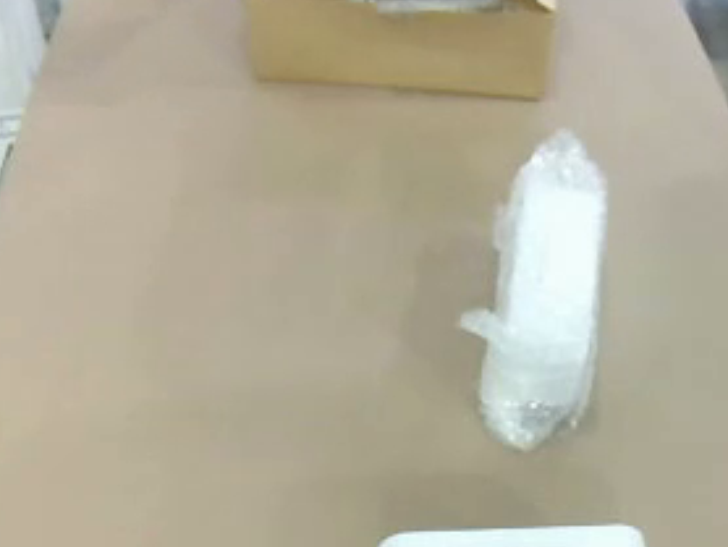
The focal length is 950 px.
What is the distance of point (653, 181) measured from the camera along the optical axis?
70.7 centimetres

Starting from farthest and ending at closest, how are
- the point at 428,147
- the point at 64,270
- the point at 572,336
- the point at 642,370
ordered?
the point at 428,147, the point at 64,270, the point at 642,370, the point at 572,336

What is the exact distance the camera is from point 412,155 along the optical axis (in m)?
0.729

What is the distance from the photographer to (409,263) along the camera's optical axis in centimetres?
65.5

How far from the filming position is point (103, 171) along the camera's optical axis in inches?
28.72

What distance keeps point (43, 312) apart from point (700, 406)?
441 mm

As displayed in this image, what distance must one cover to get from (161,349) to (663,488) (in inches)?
12.90

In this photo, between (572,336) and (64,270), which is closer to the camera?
(572,336)

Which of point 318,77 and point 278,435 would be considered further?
point 318,77

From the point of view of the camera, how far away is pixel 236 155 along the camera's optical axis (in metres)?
0.734

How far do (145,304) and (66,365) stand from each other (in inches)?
2.67

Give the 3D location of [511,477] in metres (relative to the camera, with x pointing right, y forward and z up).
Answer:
(0.085, 0.541, -0.118)

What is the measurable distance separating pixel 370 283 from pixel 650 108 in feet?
0.990

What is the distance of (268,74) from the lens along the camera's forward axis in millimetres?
786

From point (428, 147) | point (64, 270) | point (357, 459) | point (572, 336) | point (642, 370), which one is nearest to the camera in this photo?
point (572, 336)

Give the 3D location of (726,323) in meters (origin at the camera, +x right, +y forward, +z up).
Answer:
(0.244, 0.613, -0.030)

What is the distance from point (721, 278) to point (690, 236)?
4.4 centimetres

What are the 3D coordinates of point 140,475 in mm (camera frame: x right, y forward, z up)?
(-135, 549, -116)

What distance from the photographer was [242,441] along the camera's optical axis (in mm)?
563

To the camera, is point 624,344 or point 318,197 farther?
point 318,197

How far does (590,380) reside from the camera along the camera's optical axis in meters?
0.584

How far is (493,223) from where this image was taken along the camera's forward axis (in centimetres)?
67.9

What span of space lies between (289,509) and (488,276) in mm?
215
